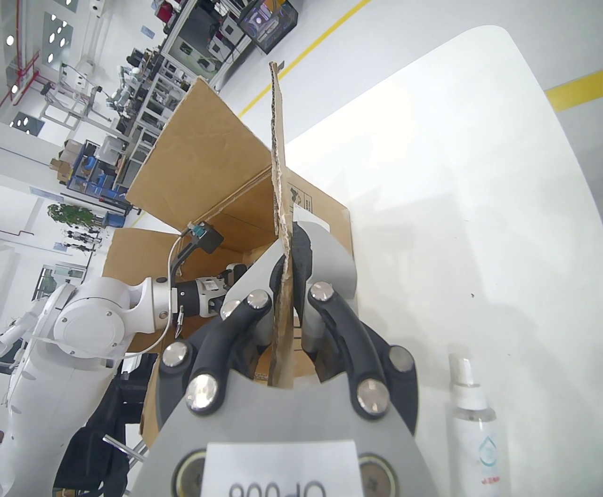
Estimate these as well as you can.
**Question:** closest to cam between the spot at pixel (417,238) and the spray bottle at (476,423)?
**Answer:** the spray bottle at (476,423)

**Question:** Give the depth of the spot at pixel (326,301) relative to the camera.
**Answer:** about 82 mm

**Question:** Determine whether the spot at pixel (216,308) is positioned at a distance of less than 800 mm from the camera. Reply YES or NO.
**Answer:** YES

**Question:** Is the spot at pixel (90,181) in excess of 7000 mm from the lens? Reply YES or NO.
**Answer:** NO

